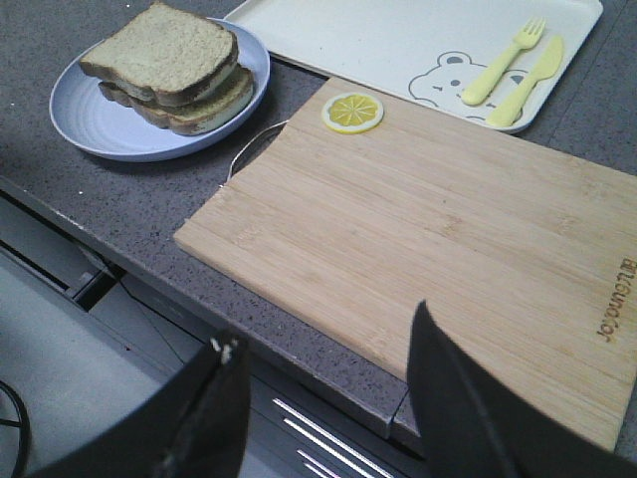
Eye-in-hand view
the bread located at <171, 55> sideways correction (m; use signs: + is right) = -0.146
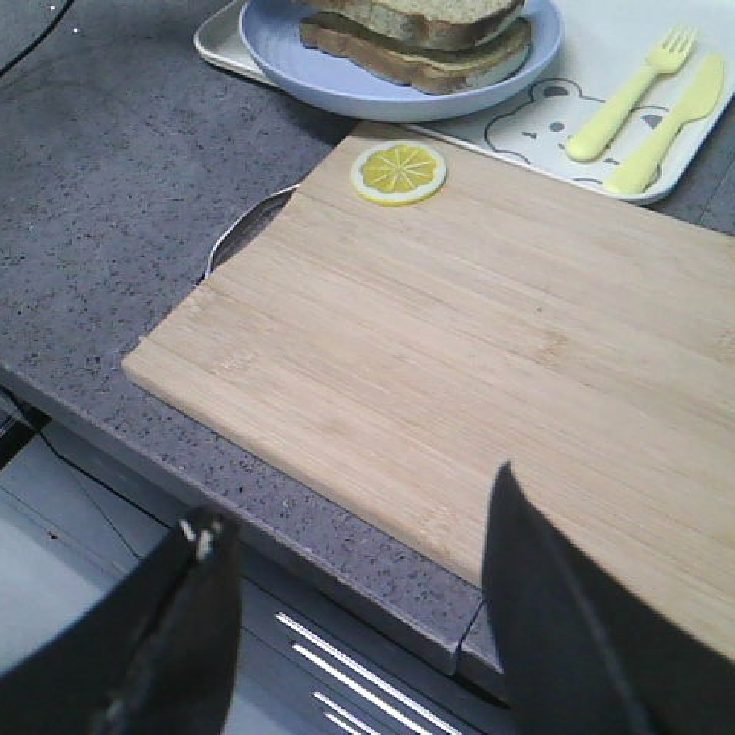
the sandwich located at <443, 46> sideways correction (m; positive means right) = +0.059
